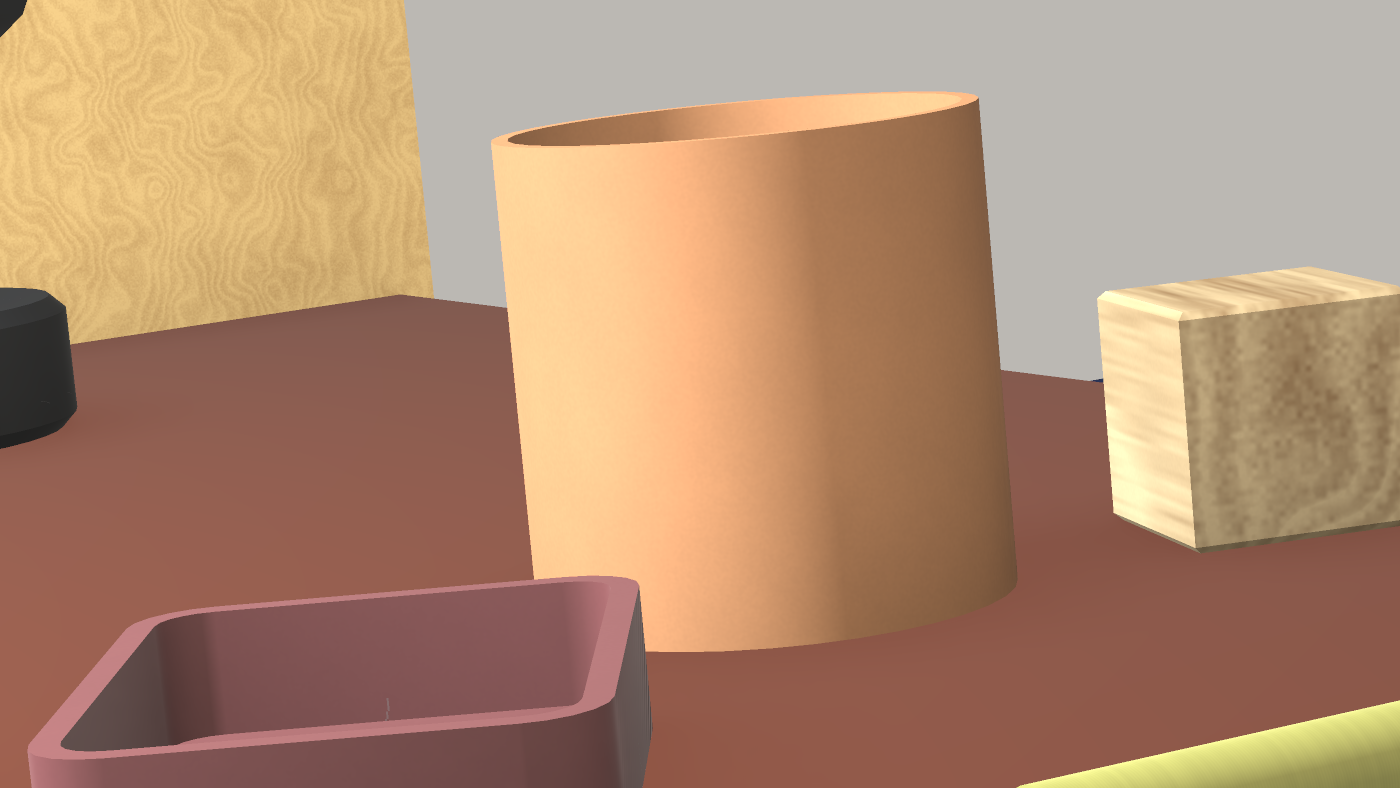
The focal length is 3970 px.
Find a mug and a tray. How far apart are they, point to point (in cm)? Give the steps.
Mug: pixel (762, 364), depth ≈ 67.9 cm
Tray: pixel (368, 687), depth ≈ 64.2 cm
Gap in the image plane ≈ 8.3 cm
Depth gap = 67.9 - 64.2 = 3.7 cm
Distance = √(gap in the image plane² + depth gap²) = √(8.3² + 3.7²) = 9.1 cm
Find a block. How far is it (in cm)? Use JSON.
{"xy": [1253, 406], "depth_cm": 73.3}
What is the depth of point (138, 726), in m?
0.612
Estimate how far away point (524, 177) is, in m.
0.696
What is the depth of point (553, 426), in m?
0.701
